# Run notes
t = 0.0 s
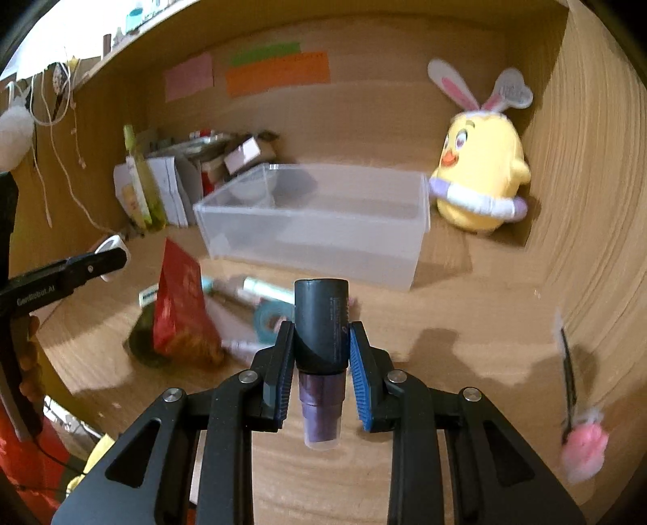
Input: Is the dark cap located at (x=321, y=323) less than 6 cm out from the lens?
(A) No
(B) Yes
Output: A
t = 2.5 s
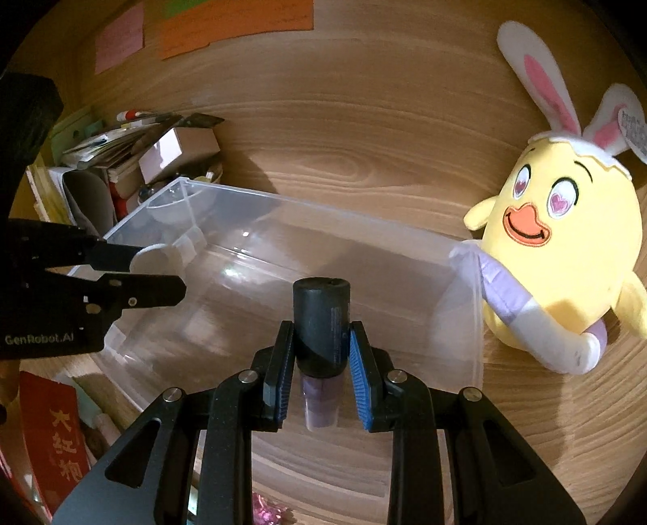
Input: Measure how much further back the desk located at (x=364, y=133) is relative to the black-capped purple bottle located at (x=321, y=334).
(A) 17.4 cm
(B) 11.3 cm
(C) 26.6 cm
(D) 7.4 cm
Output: B
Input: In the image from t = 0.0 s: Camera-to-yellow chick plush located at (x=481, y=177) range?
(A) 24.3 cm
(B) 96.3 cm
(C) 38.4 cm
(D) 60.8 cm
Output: A
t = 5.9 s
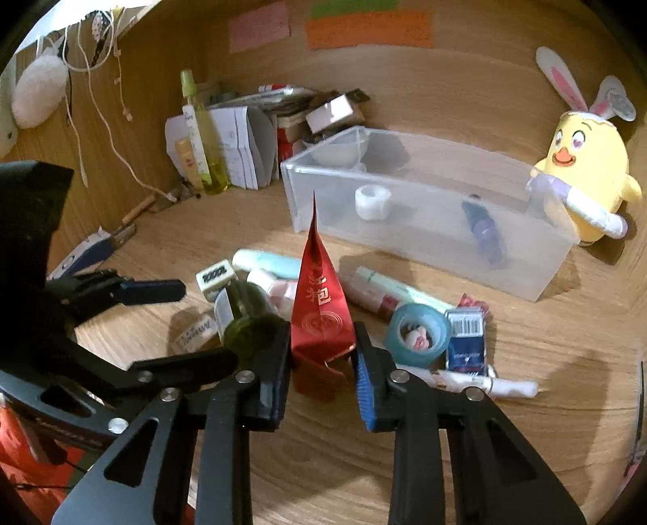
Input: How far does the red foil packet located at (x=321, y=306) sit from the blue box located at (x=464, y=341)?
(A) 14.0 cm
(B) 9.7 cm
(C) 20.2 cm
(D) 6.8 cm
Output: B
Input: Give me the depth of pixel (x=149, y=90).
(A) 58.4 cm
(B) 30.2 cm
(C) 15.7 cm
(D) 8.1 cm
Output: B
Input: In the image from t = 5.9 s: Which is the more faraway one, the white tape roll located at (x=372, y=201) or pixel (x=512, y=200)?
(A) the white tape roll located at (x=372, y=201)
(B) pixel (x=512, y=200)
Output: B
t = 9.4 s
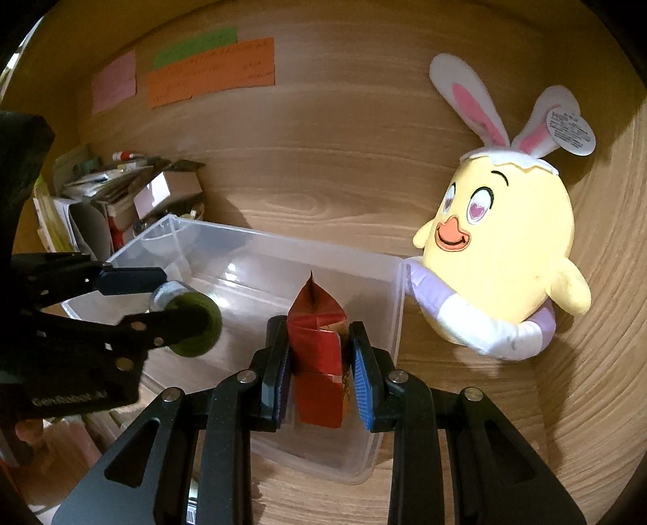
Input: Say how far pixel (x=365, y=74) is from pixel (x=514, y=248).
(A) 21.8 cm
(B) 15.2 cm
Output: A
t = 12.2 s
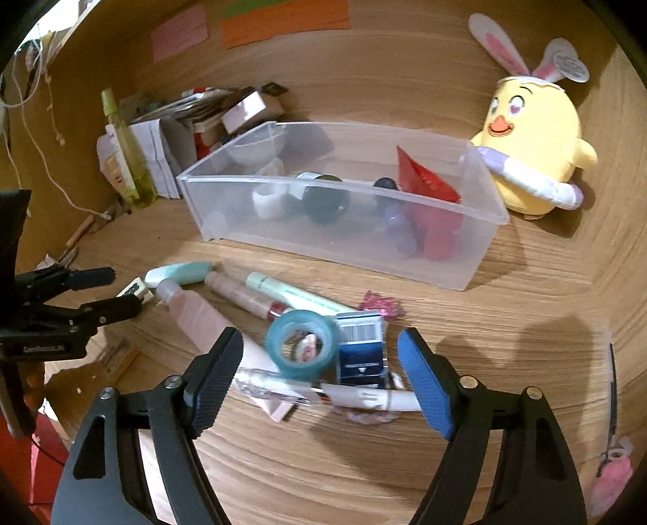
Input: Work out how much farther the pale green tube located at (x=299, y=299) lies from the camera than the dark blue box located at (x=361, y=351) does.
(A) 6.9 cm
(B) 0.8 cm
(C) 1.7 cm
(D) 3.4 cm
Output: D
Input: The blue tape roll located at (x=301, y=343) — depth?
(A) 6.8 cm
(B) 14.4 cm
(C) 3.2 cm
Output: B
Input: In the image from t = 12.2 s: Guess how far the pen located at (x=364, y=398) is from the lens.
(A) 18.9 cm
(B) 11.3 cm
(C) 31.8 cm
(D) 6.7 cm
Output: B
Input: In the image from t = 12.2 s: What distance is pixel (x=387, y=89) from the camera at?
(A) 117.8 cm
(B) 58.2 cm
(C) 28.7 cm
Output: C
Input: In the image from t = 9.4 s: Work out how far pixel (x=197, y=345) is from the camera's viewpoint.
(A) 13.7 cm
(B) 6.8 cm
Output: A
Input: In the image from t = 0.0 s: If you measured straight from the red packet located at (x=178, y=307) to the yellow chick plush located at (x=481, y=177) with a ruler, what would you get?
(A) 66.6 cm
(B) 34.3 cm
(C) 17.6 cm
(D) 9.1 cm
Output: B
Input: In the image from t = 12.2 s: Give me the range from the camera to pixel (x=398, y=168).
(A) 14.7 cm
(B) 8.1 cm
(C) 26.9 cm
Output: C
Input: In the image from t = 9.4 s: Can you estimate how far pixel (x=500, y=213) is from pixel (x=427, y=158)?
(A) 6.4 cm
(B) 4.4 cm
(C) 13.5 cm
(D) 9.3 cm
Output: C
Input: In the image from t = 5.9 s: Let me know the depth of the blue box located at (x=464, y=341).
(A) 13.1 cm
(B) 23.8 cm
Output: A
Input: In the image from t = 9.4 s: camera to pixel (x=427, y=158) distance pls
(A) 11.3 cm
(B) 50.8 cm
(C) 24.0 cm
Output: C
